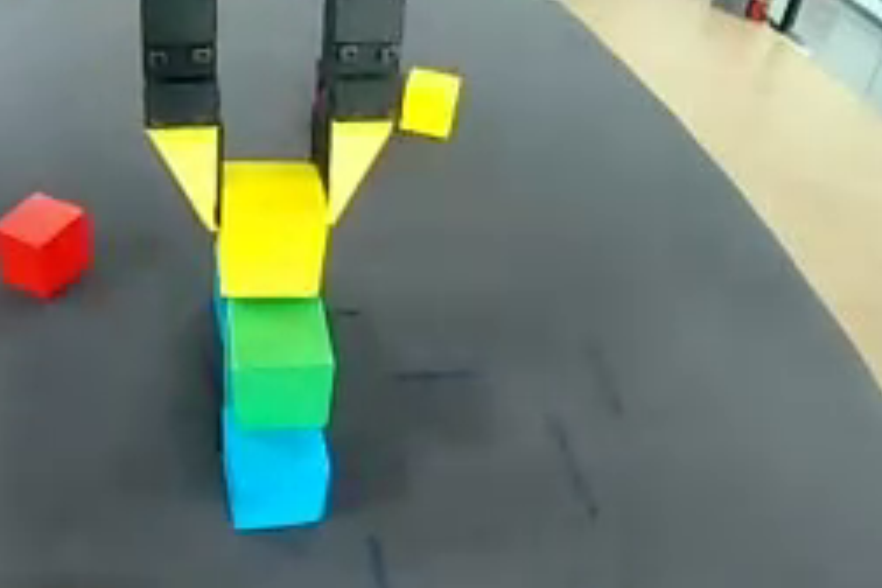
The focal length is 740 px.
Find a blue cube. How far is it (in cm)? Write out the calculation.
Pixel: (274, 467)
Edge pixels: (225, 469), (330, 469)
Span in the image = 330 - 225 = 105 px
True span ≈ 3.2 cm
Distance = focal length · true span / span in the image = 740 · 3.2 / 105 = 22.6 cm
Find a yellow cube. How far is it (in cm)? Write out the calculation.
Pixel: (274, 201)
Edge pixels: (273, 162), (273, 295)
Span in the image = 295 - 162 = 133 px
True span ≈ 4.2 cm
Distance = focal length · true span / span in the image = 740 · 4.2 / 133 = 23.4 cm
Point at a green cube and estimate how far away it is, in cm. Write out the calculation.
Pixel: (274, 341)
Edge pixels: (280, 302), (280, 428)
Span in the image = 428 - 302 = 126 px
True span ≈ 3.8 cm
Distance = focal length · true span / span in the image = 740 · 3.8 / 126 = 22.3 cm
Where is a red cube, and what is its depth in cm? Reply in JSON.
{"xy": [43, 239], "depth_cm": 28.3}
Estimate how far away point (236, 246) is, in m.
0.216
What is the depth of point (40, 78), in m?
0.439
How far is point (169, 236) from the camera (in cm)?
33.9
